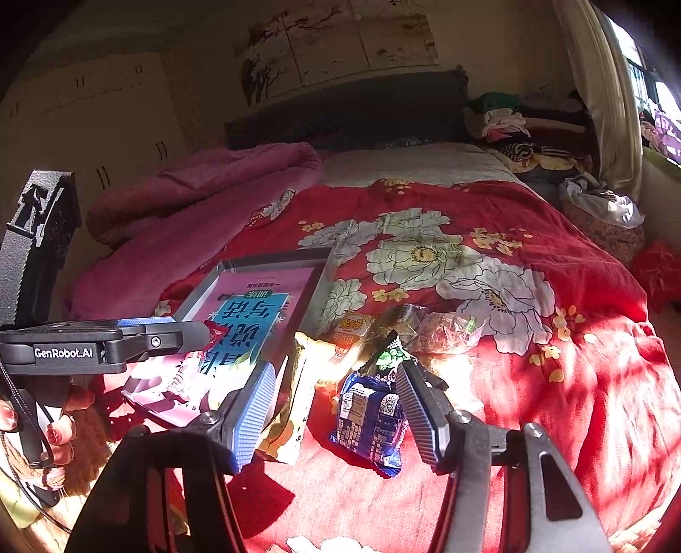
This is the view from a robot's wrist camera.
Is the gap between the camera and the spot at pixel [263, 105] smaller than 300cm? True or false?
True
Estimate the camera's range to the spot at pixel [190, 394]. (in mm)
I'd estimate 255mm.
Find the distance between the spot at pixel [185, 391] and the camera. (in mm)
The camera is 249mm from the spot at pixel [185, 391].
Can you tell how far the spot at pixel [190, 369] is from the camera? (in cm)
Its depth is about 25.9cm.
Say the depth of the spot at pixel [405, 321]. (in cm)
22.2cm from the camera.
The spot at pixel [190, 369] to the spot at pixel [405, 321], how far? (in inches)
Around 9.4in.
